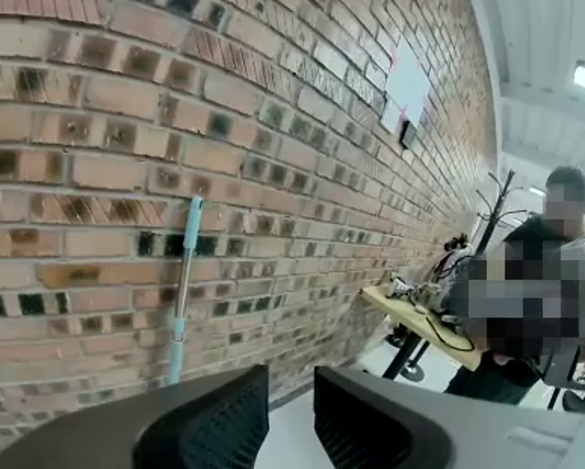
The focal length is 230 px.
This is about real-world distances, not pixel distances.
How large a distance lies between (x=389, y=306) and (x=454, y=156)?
105.5cm

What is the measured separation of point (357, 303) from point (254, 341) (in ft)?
2.067

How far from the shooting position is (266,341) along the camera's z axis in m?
0.747

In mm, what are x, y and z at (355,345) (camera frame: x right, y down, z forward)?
(446, 762, 1430)

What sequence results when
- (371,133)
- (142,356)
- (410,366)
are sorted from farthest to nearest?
1. (410,366)
2. (371,133)
3. (142,356)

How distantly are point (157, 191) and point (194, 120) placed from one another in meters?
0.140

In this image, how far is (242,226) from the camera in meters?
0.515

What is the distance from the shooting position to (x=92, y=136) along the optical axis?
27.1cm

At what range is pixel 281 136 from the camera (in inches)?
19.34

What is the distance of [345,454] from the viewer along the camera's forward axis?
6.2 cm

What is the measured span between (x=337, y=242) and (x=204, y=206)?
488 mm

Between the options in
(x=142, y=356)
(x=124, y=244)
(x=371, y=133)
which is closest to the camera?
(x=124, y=244)

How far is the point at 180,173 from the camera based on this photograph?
1.264 ft

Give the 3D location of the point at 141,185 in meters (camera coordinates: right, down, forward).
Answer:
(-0.257, -0.089, 0.347)

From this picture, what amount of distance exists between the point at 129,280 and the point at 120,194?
170 mm

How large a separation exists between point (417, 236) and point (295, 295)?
0.987 m

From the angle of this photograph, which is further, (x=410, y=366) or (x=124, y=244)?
(x=410, y=366)

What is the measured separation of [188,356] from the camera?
54.3 centimetres

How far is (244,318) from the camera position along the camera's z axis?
2.067ft

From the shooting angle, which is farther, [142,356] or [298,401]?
[298,401]

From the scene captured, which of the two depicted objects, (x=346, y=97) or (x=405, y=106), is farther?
(x=405, y=106)

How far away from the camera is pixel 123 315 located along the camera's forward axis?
1.283 feet

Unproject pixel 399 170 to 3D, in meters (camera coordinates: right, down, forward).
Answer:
(0.430, -0.265, 0.868)
